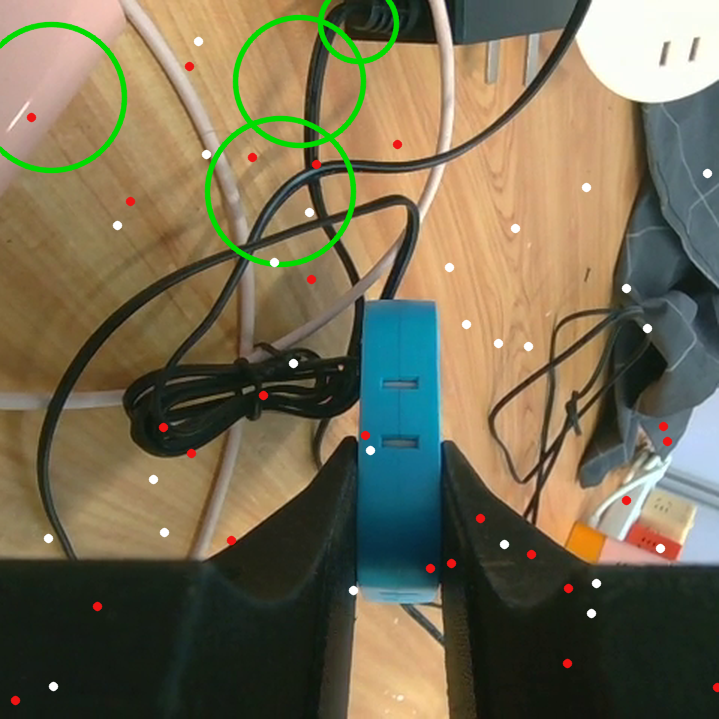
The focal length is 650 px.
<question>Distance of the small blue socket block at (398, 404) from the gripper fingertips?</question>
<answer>2.3 cm.</answer>
